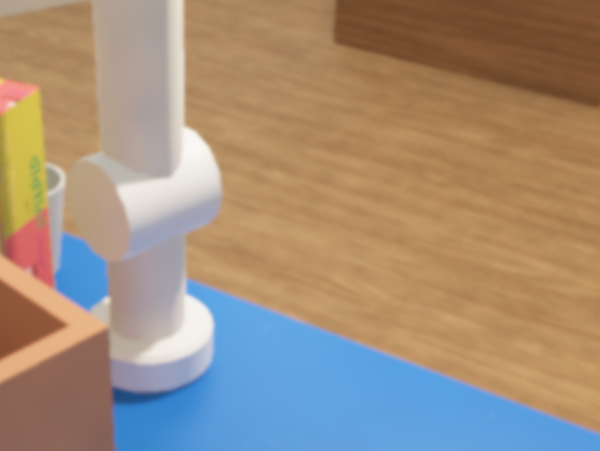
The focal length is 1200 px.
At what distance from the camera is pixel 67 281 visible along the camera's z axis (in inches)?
40.64

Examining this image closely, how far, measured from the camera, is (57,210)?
1.007m

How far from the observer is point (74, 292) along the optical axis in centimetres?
101.8

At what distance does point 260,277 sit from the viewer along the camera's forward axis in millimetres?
2318

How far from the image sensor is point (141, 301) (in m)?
0.882

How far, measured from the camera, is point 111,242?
844mm
